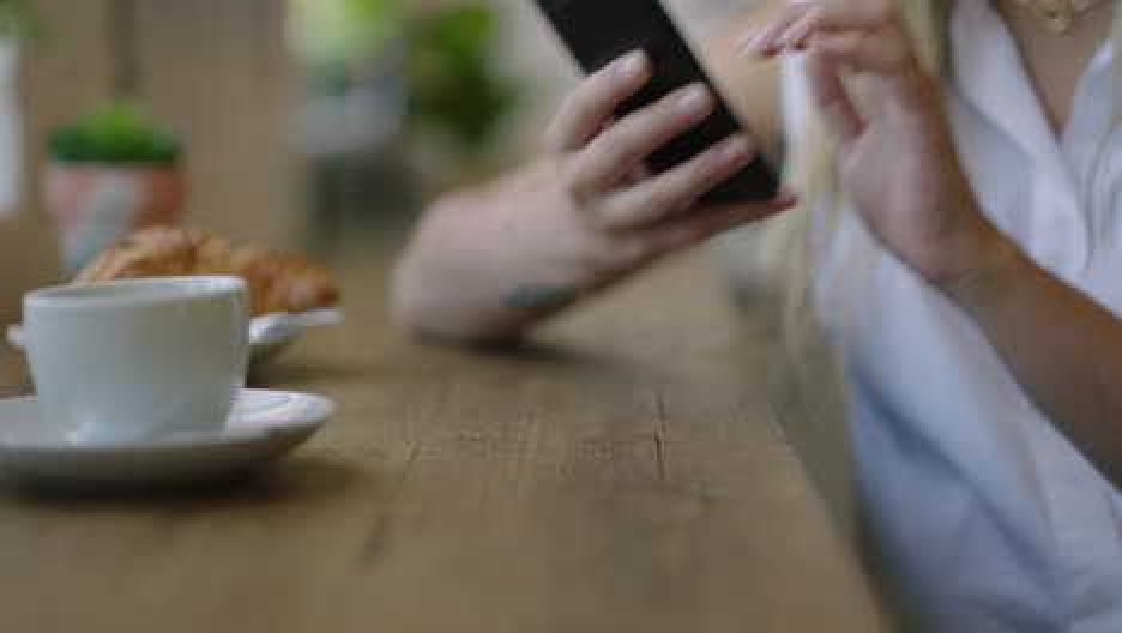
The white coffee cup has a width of 0.1 m.
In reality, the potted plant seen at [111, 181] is 0.1 m wide.
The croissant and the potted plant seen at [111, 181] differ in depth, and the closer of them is the croissant.
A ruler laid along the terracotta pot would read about 0.1 m.
